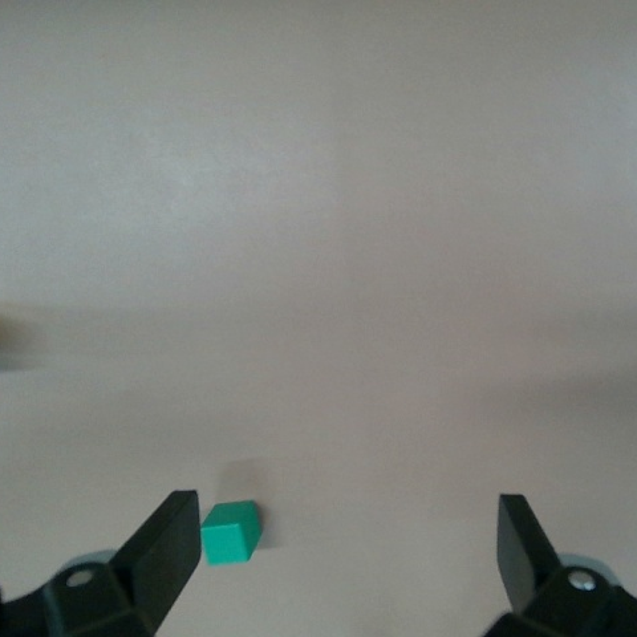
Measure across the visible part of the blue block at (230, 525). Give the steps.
Real size ≈ 6.4 cm
Edges: (228, 504), (234, 562)
Size in pixels = sqrt((234 - 228)^2 + (562 - 504)^2) = 58 px
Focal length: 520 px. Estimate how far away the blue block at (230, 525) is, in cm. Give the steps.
Distance = focal length * real size / size in pixels = 520 * 6.4 / 58 = 57.4 cm
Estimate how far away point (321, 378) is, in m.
0.578
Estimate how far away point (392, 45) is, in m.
0.506
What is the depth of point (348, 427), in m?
0.588
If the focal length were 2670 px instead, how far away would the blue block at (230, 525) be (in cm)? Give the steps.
Distance = focal length * real size / size in pixels = 2670 * 6.4 / 58 = 294.6 cm
